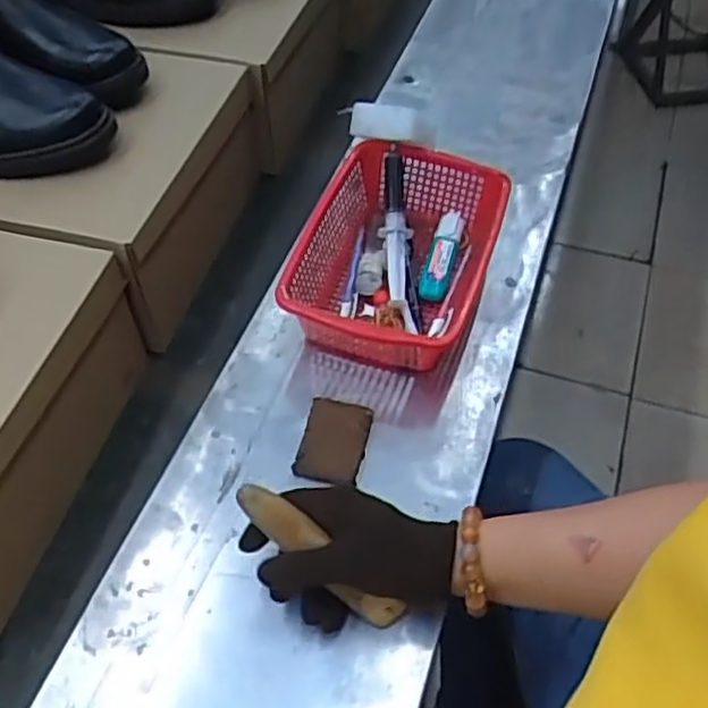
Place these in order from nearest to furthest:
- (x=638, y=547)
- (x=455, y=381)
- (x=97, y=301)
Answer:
(x=638, y=547) → (x=97, y=301) → (x=455, y=381)

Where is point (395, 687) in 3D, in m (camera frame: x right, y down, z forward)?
(0.026, 0.211, 0.475)

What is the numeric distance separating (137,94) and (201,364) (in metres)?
0.244

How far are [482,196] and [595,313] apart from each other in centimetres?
104.6

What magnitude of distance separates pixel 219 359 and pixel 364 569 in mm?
268

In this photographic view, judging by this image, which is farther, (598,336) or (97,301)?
(598,336)

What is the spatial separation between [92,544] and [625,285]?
1446 mm

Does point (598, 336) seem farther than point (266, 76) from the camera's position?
Yes

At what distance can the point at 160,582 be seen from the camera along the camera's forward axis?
20.38 inches

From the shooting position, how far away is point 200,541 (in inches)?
20.97

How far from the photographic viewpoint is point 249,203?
0.778 meters

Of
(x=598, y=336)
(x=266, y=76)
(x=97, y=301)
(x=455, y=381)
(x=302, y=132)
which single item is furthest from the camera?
(x=598, y=336)

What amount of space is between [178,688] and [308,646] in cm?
8.4

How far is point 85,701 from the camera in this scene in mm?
467

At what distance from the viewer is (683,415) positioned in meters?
1.526

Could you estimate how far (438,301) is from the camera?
0.665 metres

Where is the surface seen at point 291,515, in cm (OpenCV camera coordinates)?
(-3.9, 10.1, 47.1)

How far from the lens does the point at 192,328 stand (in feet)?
2.262

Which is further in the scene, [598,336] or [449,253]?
[598,336]

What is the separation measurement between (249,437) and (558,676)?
295 millimetres

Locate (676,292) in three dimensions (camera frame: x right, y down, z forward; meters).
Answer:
(0.738, -0.141, 1.718)

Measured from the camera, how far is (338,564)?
1.545 feet

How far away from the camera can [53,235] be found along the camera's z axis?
561 mm
